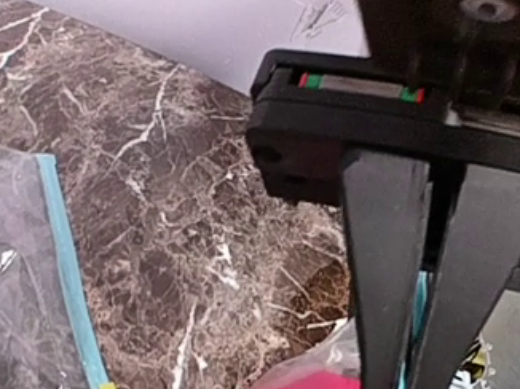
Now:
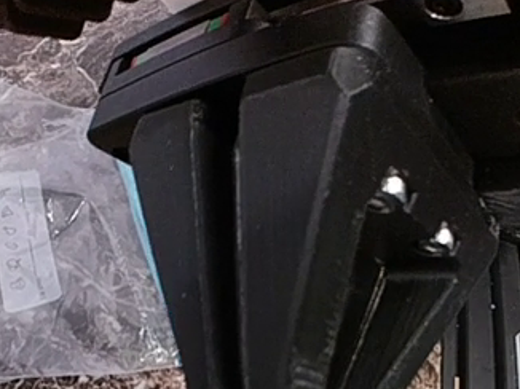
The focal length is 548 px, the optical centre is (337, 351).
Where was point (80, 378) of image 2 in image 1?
out of view
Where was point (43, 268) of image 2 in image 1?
out of view
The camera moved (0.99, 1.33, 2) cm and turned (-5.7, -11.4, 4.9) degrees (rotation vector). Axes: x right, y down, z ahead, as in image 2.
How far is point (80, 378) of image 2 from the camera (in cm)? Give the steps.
In image 1: out of view, so can't triangulate
Estimated depth ≈ 26.0 cm
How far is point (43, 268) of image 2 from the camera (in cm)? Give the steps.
In image 1: out of view, so can't triangulate
Estimated depth ≈ 28.2 cm
